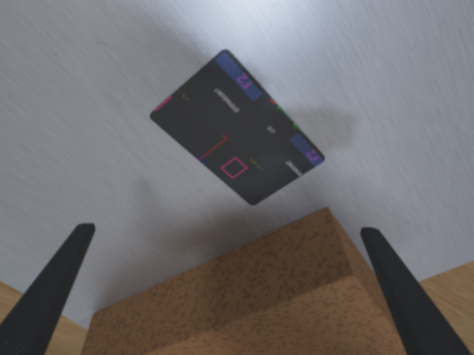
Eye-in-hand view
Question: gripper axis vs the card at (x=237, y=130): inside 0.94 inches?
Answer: Yes

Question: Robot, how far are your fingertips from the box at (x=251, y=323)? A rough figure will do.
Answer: Something like 4 inches.

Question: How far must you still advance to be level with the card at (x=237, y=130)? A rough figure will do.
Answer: The card at (x=237, y=130) is 2 inches ahead.

